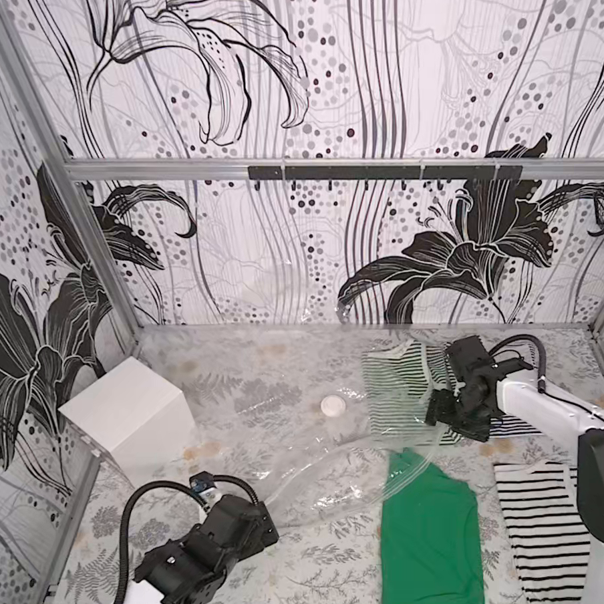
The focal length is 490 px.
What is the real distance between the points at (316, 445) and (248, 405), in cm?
18.6
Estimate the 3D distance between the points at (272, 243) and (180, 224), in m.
0.197
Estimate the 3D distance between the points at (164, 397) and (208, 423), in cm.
14.8
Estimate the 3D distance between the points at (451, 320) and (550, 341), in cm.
24.6
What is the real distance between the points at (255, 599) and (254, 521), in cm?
25.6
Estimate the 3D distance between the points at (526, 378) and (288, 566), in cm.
51.7
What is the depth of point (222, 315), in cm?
124.4
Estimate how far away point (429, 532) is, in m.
0.892
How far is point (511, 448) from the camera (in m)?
1.005
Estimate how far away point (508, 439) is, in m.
1.025
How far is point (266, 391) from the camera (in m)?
1.102
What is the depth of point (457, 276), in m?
1.166
